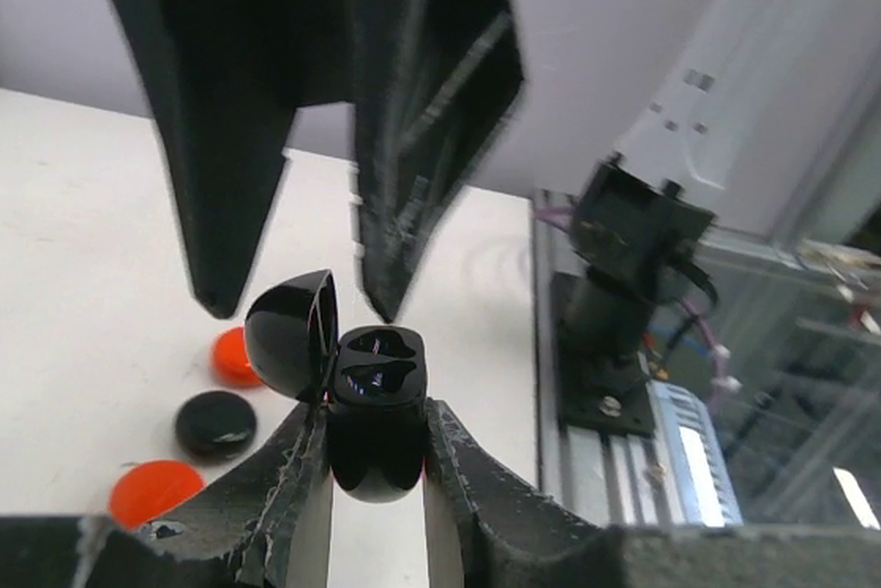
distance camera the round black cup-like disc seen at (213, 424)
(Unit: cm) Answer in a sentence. The camera is separated from the round black cup-like disc seen at (213, 424) by 35.9 cm.
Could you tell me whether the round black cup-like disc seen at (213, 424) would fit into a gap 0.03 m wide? no
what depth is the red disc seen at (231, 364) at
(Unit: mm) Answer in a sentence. The estimated depth of the red disc seen at (231, 364) from the camera is 406 mm.
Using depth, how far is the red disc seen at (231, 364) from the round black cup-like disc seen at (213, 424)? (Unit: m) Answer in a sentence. The direct distance between the red disc seen at (231, 364) and the round black cup-like disc seen at (213, 424) works out to 0.057 m.
